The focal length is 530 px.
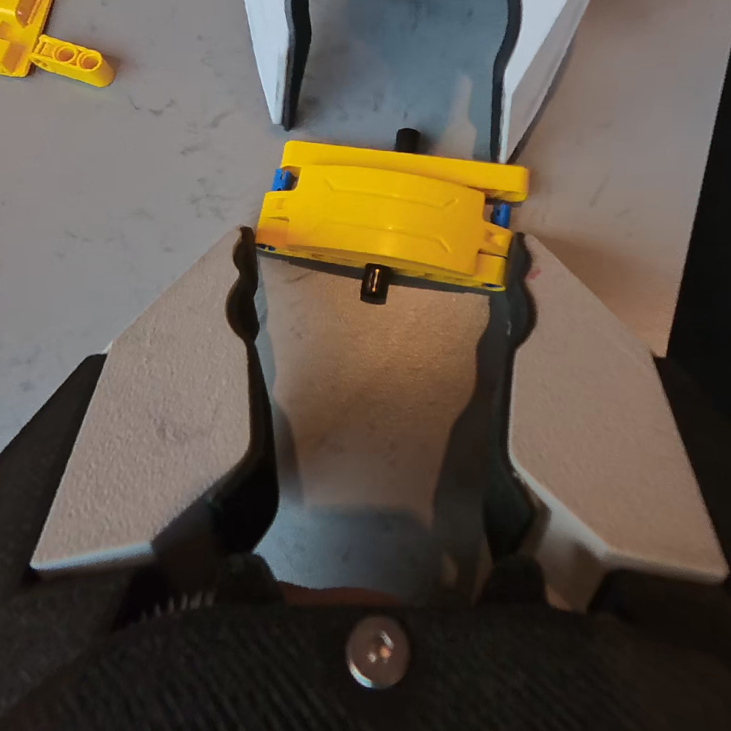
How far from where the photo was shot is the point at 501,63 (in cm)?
12.2

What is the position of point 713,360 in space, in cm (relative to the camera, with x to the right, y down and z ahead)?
(15.7, -0.5, 23.3)

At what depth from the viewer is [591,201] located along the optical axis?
14.8 cm

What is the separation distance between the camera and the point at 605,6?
152 mm

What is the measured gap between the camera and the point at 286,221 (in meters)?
0.14

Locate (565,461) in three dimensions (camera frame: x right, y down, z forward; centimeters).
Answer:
(2.8, 1.2, 7.4)

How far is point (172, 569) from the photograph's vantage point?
0.07 meters

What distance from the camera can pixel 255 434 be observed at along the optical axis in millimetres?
79

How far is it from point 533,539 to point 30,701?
56 mm

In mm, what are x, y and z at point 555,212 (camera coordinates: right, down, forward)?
(57, -47, 148)

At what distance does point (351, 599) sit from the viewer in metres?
0.14

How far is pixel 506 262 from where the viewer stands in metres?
0.14

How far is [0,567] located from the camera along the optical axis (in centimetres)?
6.6
